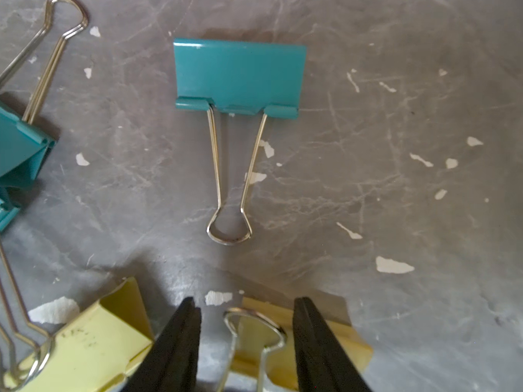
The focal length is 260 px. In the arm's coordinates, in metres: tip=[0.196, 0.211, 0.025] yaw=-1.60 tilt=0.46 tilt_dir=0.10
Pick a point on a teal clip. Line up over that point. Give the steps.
Teal clip: pixel (235, 77)
Going straight down, the gripper lands at: (246, 282)
Gap right in the image ≈ -0.004 m
Gap up in the image ≈ 0.082 m
Image right, in the arm's axes = (cos(yaw), sin(yaw)) = (cos(-1.60), sin(-1.60)) = (-0.029, -1.000)
Image up, in the arm's axes = (-sin(yaw), cos(yaw)) = (1.000, -0.029)
Move = gap right * image right + gap up * image up = -0.004 * (-0.029, -1.000) + 0.082 * (1.000, -0.029) = (0.082, 0.002) m
Goal = tip + move = (0.196, 0.211) + (0.082, 0.002) = (0.278, 0.213) m
Length of the move = sqrt(0.082^2 + 0.002^2) = 0.082 m
Lined up before the move (within 0.02 m)? 0.082 >= 0.02, so no
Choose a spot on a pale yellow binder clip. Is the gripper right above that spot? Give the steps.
Pale yellow binder clip: pixel (105, 342)
Going straight down, the gripper lands at: (246, 282)
Gap right in the image ≈ -0.055 m
Gap up in the image ≈ -0.015 m
Image right, in the arm's axes = (cos(yaw), sin(yaw)) = (cos(-1.60), sin(-1.60)) = (-0.029, -1.000)
Image up, in the arm's axes = (-sin(yaw), cos(yaw)) = (1.000, -0.029)
Move = gap right * image right + gap up * image up = -0.055 * (-0.029, -1.000) + (-0.015) * (1.000, -0.029) = (-0.013, 0.055) m
Goal = tip + move = (0.196, 0.211) + (-0.013, 0.055) = (0.183, 0.266) m
Length of the move = sqrt((-0.013)^2 + 0.055^2) = 0.057 m
Lined up (within 0.02 m)? 0.057 >= 0.02, so no
